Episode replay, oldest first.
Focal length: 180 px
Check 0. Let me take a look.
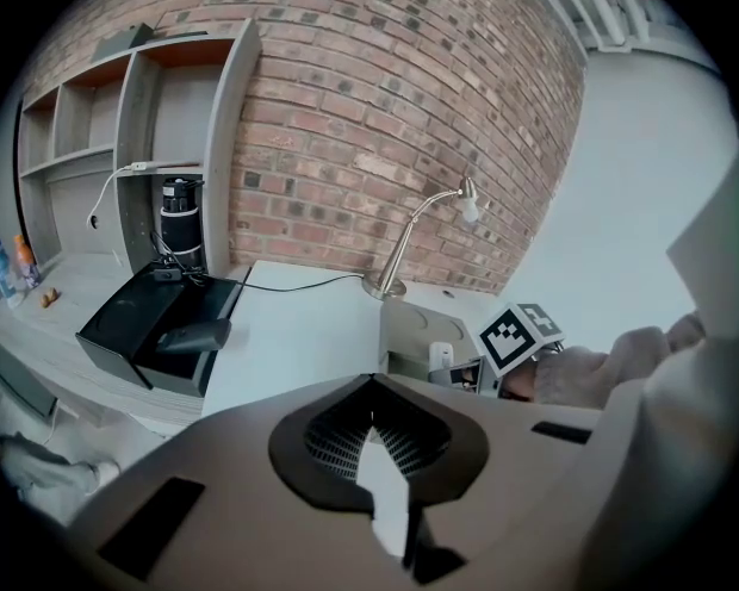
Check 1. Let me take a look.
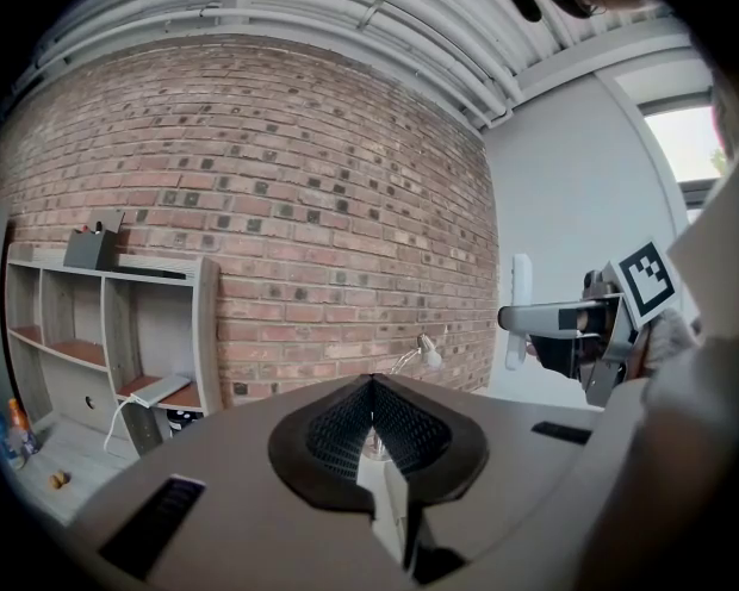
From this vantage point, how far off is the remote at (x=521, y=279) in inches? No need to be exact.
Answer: About 6 inches.
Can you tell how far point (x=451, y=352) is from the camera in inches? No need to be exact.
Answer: About 31 inches.
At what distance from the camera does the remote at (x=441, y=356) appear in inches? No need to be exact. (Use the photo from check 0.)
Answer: About 12 inches.
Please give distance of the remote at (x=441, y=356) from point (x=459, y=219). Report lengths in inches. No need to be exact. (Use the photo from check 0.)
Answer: About 21 inches.
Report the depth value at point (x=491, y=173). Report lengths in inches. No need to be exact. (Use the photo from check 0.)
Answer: About 20 inches.
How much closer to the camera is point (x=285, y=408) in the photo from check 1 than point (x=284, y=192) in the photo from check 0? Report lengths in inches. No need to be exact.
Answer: 13 inches.
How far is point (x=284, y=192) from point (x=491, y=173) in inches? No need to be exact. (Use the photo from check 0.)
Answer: About 28 inches.
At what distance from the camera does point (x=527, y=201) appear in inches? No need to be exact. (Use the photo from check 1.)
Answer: About 33 inches.
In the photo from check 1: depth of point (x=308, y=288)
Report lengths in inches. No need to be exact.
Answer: About 20 inches.
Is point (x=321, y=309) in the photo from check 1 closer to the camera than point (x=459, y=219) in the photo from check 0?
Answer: Yes.
